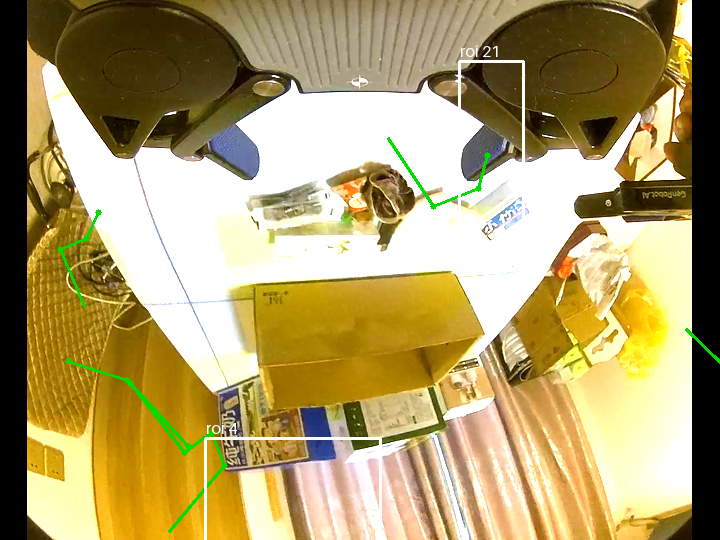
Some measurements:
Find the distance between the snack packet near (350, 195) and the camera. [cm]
Approximately 33.8cm.
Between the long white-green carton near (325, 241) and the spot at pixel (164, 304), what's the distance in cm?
Approximately 29.7cm.
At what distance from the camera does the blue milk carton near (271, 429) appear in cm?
Approximately 58.1cm.
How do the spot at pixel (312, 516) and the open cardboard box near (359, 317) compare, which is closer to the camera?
The open cardboard box near (359, 317).
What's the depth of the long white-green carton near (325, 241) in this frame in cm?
Approximately 37.5cm.
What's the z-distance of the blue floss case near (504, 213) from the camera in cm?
Approximately 39.6cm.
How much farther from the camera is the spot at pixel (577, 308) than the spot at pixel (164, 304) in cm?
Approximately 71.3cm.
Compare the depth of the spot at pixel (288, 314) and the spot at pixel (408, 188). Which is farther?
The spot at pixel (288, 314).
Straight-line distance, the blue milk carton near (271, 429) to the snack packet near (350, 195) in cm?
Approximately 54.0cm.
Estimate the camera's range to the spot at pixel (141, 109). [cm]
Approximately 5.5cm.
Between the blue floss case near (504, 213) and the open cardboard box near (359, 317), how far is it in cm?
Approximately 25.0cm.
